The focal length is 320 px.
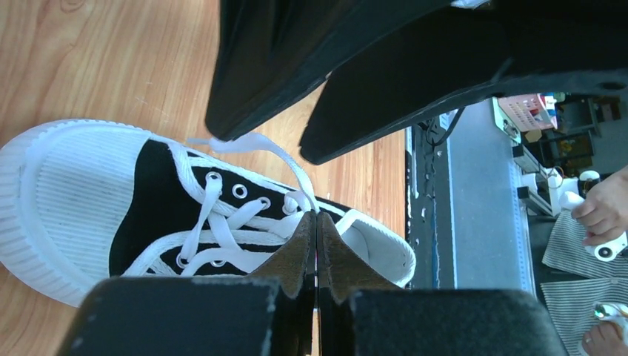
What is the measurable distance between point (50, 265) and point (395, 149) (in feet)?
1.17

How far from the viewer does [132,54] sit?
0.20m

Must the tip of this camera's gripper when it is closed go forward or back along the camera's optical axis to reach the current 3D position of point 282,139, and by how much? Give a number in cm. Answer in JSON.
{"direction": "forward", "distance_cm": 12.9}

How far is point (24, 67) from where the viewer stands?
16.3cm

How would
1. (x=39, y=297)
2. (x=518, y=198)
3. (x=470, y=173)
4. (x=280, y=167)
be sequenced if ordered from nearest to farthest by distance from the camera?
1. (x=39, y=297)
2. (x=280, y=167)
3. (x=470, y=173)
4. (x=518, y=198)

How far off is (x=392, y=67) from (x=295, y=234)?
2.85 inches

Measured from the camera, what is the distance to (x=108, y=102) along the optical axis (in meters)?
0.19

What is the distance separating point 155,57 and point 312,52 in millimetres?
180

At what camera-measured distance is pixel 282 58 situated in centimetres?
8.6

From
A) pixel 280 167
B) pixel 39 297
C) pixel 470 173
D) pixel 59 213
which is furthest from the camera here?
pixel 470 173

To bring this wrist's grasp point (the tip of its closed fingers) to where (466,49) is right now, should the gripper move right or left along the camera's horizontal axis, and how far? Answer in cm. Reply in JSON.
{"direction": "right", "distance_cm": 5.1}

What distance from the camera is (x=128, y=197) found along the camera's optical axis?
150mm

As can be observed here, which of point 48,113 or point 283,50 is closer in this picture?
point 283,50

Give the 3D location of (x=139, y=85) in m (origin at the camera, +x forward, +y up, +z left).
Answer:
(0.202, 0.061, 0.114)

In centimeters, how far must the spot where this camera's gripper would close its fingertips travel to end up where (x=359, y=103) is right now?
5.5

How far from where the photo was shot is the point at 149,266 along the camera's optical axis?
5.90 inches

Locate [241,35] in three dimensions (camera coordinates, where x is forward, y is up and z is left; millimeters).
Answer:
(97, 44, 24)

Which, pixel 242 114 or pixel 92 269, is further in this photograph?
pixel 92 269

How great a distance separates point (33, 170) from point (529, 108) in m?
0.91

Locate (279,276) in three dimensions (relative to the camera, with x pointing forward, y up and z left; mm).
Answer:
(79, -23, 10)

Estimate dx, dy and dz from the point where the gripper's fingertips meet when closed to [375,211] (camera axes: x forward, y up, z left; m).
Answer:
(0.210, -0.016, -0.064)

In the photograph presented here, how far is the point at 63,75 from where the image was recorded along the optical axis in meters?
0.17

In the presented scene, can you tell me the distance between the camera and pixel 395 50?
0.398 ft

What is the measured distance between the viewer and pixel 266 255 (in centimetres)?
16.7

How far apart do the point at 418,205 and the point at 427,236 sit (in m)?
0.04

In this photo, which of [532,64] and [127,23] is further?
[127,23]

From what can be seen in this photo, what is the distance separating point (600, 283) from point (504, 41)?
93.0cm
